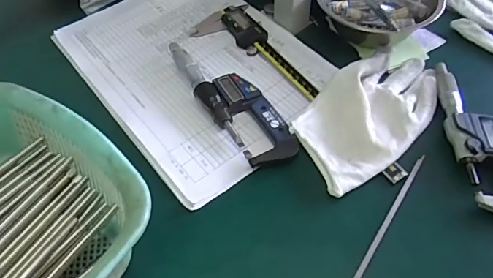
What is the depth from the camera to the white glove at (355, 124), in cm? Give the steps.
Opposite edges: (311, 158), (433, 70)
True size across the line of sight ≈ 14.1 cm
Apparent size = √((433 − 311)² + (158 − 70)²) = 150 px
Focal length ≈ 440 px
Depth = focal length × true size / apparent size = 440 × 14.1 / 150 = 41.4 cm
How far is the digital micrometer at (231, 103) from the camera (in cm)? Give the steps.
Opposite edges: (174, 42), (272, 163)
True size across the line of sight ≈ 15.6 cm
Apparent size = √((272 − 174)² + (163 − 42)²) = 156 px
Depth = focal length × true size / apparent size = 440 × 15.6 / 156 = 44.0 cm
